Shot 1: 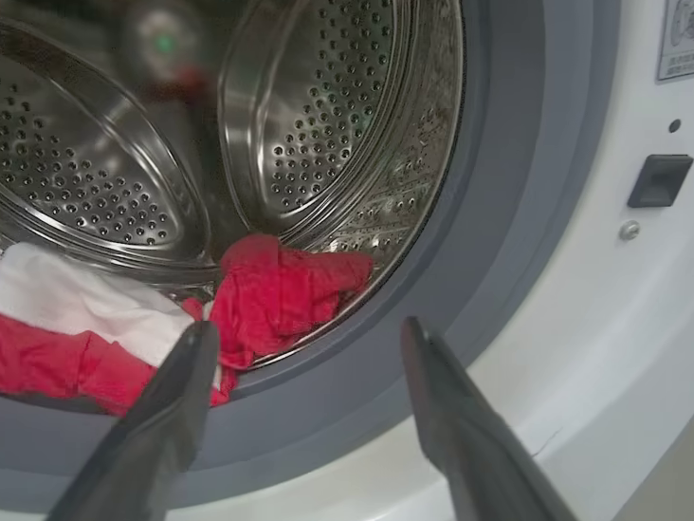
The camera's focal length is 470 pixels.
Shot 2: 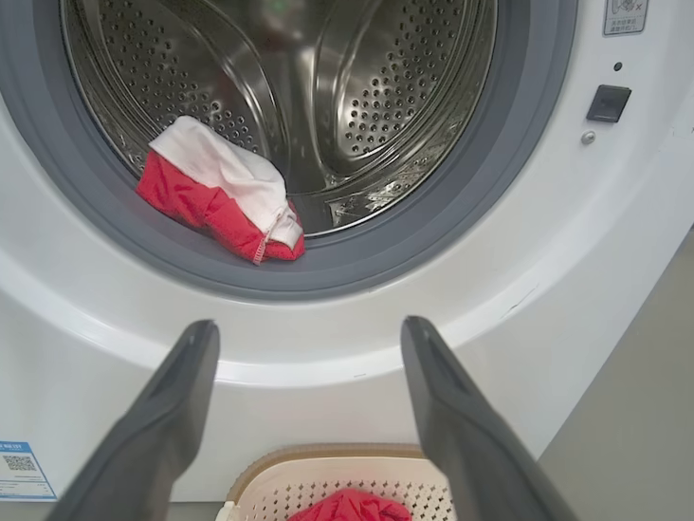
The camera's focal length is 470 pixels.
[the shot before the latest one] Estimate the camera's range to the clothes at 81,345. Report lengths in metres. 0.230 meters
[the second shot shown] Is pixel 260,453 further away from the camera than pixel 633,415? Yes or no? no
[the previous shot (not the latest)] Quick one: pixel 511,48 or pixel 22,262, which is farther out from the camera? pixel 22,262
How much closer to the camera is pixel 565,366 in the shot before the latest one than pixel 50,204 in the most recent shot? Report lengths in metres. 0.049 meters
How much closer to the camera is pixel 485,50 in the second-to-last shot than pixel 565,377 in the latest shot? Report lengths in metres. 0.258 meters
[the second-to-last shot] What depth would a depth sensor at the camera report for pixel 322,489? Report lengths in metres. 0.249 meters
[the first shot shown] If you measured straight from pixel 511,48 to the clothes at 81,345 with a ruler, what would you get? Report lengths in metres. 0.236 meters
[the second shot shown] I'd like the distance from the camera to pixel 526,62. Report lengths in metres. 0.276 meters
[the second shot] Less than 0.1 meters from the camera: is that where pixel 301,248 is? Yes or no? no
